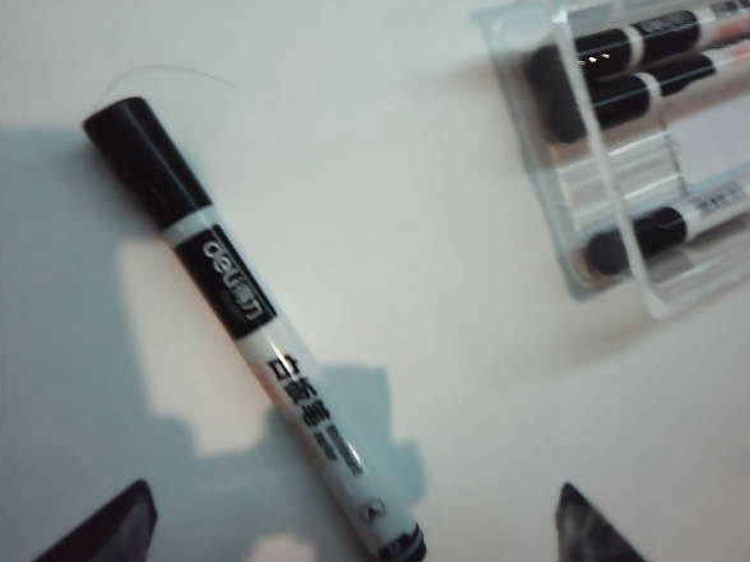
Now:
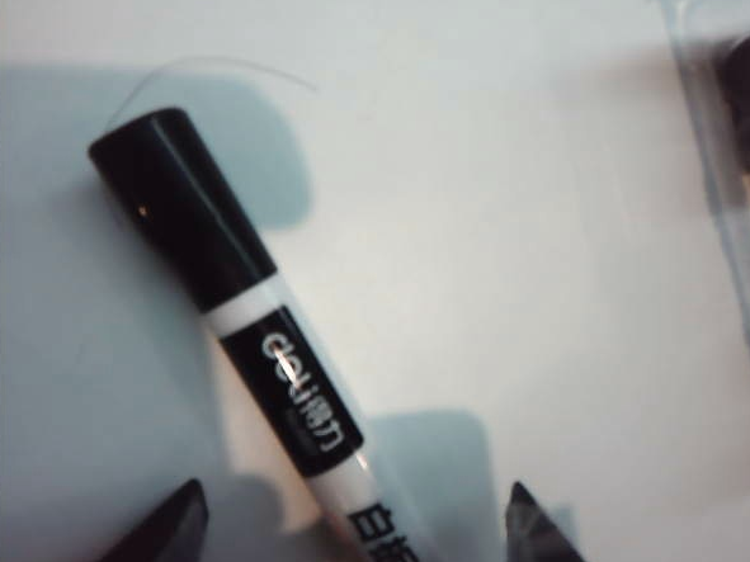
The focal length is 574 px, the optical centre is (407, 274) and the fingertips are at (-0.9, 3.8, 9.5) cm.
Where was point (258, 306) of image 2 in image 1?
[198, 225]
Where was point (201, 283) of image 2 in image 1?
[158, 210]
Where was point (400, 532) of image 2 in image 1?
[303, 374]
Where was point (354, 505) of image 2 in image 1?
[271, 355]
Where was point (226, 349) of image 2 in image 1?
[177, 254]
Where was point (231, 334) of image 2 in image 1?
[180, 244]
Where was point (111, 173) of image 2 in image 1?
[95, 137]
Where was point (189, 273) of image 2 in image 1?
[151, 203]
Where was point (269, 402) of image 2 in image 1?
[208, 288]
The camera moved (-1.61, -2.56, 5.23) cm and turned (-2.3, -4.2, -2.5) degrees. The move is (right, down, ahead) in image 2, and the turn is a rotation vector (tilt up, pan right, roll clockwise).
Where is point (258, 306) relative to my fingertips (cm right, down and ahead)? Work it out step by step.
Match in image 1: (198, 225)
Lens distortion: small
Without the rotation = (198, 225) rotated by (2.3, 4.2, 2.5) degrees = (246, 195)
Disparity in y = 195 - 306 = -111 px
Pixels from centre = 195 - 274 = -79 px
Depth = (focal length × move down - pixels from centre × move ahead) / disparity = (574 × (-2.56) - (-79) × 5.23) / (-111) = (-1469.44 - (-413.17)) / (-111) = -1056.27 / (-111) = 9.5 cm
Right of the camera = (x - centre x) × depth / focal length = (258 - 407) × 9.5 / 574 = -2.5 cm
Down from the camera = (y - centre y) × depth / focal length = (306 - 274) × 9.5 / 574 = 0.5 cm
Offset = (right, down, depth) - fingertips = (-2.5, 0.5, 9.5) - (-0.9, 3.8, 9.5) = (-1.6, -3.3, 0.0) cm
Is that point where the fingertips would close? no
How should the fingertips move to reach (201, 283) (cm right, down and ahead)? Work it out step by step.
Match in image 1: (158, 210)
Lens distortion: small
Without the rotation = (158, 210) rotated by (2.3, 4.2, 2.5) degrees = (209, 179)
Disparity in y = 179 - 283 = -104 px
Pixels from centre = 179 - 274 = -95 px
Depth = (focal length × move down - pixels from centre × move ahead) / disparity = (574 × (-2.56) - (-95) × 5.23) / (-104) = (-1469.44 - (-496.85)) / (-104) = -972.59 / (-104) = 9.4 cm
Right of the camera = (x - centre x) × depth / focal length = (201 - 407) × 9.4 / 574 = -3.4 cm
Down from the camera = (y - centre y) × depth / focal length = (283 - 274) × 9.4 / 574 = 0.1 cm
Offset = (right, down, depth) - fingertips = (-3.4, 0.1, 9.4) - (-0.9, 3.8, 9.5) = (-2.5, -3.7, -0.1) cm
Is that point where the fingertips would close? no
